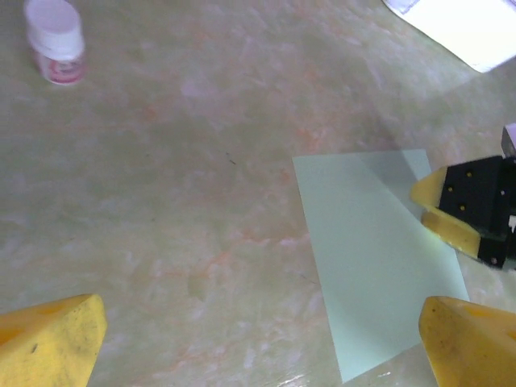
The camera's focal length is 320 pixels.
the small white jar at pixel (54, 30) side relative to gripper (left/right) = left
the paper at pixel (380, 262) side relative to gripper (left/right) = right
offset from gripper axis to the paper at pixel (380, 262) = 5 inches right; 5 inches down
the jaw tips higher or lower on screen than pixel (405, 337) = higher
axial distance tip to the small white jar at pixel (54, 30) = 5 inches
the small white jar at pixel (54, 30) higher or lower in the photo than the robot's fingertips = higher
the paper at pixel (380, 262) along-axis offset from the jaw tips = 7 inches
